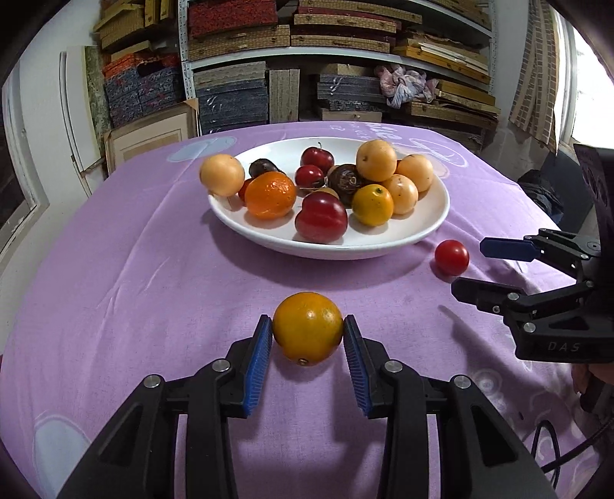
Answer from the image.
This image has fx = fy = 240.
From what you can see, is the fruit at pixel (307,323) narrow enough to fit between fingers opened to 5.4 cm? Reply YES or NO.
Answer:
YES.
Toward the fruit at pixel (307,323) in the image: is the white plate at pixel (388,234) moved up or down?
Answer:
down
The purple cloth at pixel (144,286) is where the fruit at pixel (307,323) needs to go. Does it have to move closer to the camera or farther from the camera?
Answer:
farther
